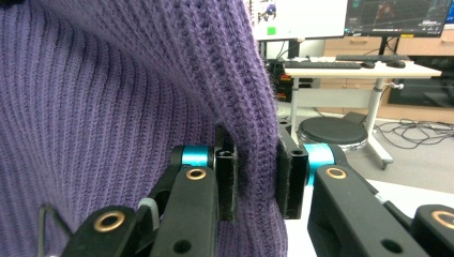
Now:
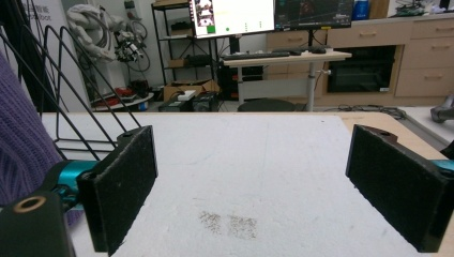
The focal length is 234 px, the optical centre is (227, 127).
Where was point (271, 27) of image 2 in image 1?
[341, 33]
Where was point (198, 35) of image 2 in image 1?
[257, 37]
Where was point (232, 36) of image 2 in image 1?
[294, 40]
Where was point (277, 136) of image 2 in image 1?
out of view
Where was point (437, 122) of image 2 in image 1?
out of view
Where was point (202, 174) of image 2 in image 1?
out of view
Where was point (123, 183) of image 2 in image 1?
on the gripper
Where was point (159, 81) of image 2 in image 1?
hidden
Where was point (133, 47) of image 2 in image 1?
hidden
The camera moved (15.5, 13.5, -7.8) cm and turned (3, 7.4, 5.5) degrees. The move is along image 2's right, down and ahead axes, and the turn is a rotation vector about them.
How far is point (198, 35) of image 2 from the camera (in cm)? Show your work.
Match in image 1: (257, 37)
Lens distortion: small
With the camera's turn undone = (257, 37) rotated by (-3, -7.4, -5.5) degrees = (218, 50)
Shift in x = 218 - 198 = 20 px
Pixels from centre = 218 - 227 = -9 px
Depth = (focal length * move right - pixels from centre * move ahead) / shift = (234 * 15.5 - (-9) * (-7.8)) / 20 = (3627 - 70.2) / 20 = 3556.8 / 20 = 177.8 cm
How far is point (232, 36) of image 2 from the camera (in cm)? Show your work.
Match in image 1: (294, 40)
Lens distortion: small
With the camera's turn undone = (294, 40) rotated by (-3, -7.4, -5.5) degrees = (254, 51)
Shift in x = 254 - 232 = 22 px
Pixels from centre = 254 - 227 = 27 px
Depth = (focal length * move right - pixels from centre * move ahead) / shift = (234 * 15.5 - 27 * (-7.8)) / 22 = (3627 - (-210.6)) / 22 = 3837.6 / 22 = 174.4 cm
